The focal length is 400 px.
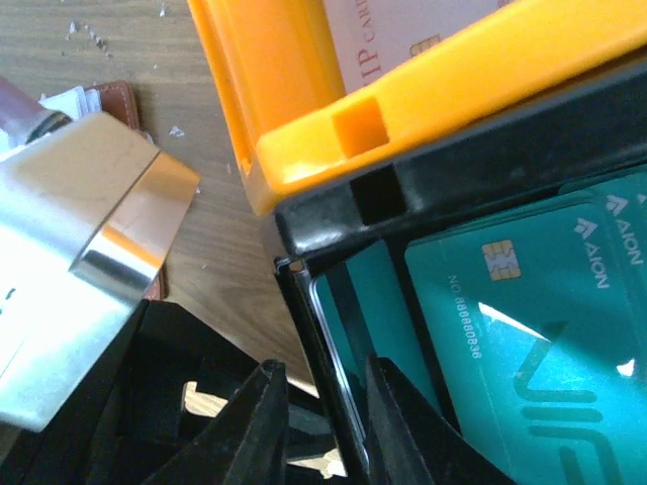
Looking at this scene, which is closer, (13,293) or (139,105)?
(13,293)

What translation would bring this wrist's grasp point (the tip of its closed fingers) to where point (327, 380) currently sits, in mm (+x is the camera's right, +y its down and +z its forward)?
(0, 2, 6)

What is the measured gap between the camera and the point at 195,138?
168 mm

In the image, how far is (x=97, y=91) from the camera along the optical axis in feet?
0.56

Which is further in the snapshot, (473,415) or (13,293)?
(473,415)

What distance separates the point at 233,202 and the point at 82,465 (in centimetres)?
10.5

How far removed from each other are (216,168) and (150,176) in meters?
0.10

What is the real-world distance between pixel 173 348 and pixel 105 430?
27mm

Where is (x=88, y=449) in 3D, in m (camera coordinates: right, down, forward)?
(-0.052, 0.045, 0.086)

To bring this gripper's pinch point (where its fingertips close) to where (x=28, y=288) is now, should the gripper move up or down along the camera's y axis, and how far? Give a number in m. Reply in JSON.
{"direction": "up", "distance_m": 0.026}

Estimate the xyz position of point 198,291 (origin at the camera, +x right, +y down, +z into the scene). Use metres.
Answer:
(-0.059, 0.022, 0.184)

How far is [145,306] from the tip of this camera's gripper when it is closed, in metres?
0.07

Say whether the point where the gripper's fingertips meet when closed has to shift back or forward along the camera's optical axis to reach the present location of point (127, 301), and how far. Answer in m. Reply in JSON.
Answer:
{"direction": "back", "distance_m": 0.033}

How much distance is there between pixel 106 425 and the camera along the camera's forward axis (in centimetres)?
9.8

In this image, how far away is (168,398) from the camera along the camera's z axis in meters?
0.12

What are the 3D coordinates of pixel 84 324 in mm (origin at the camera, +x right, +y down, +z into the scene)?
(-38, 13, 62)

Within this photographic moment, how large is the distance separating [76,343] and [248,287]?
4.21 inches

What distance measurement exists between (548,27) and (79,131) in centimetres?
7.0

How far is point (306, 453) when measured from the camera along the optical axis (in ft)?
0.46

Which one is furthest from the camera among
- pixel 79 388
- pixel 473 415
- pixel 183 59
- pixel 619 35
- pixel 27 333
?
pixel 183 59

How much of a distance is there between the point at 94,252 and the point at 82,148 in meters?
0.02

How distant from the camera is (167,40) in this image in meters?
0.16

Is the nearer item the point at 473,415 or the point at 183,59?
the point at 473,415

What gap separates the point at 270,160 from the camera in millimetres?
61

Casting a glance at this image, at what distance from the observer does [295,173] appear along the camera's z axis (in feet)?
0.20

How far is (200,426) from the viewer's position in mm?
150

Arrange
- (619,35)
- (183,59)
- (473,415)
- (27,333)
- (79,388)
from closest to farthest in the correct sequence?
1. (619,35)
2. (27,333)
3. (79,388)
4. (473,415)
5. (183,59)
